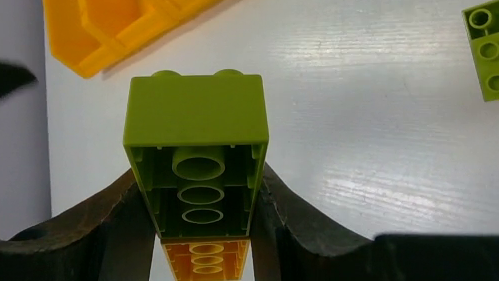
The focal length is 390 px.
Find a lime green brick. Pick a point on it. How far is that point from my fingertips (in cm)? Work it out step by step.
Where the fingertips would meet: pixel (204, 163), depth ≈ 14.9 cm
Lime green brick: pixel (196, 129), depth ≈ 9.0 cm
Forward = object depth - fingertip depth = 9.0 - 14.9 = -5.9 cm
Right of the fingertips ≈ 0.0 cm
Down from the fingertips ≈ -1.5 cm
Distance = sqrt(forward^2 + right^2 + down^2) = sqrt((-5.9)^2 + 0.0^2 + (-1.5)^2) = 6.1 cm
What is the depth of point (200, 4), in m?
0.423
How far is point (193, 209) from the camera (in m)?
0.121
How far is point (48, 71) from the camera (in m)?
0.794
